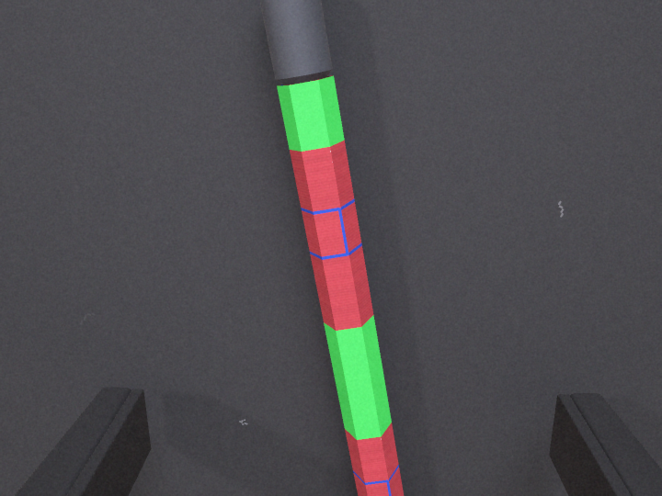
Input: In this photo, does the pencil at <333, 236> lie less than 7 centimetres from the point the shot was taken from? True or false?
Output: false
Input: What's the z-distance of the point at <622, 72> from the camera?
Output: ~9.3 centimetres
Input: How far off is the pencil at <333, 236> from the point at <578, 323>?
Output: ~4.8 centimetres
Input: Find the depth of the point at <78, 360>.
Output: ~11.2 centimetres
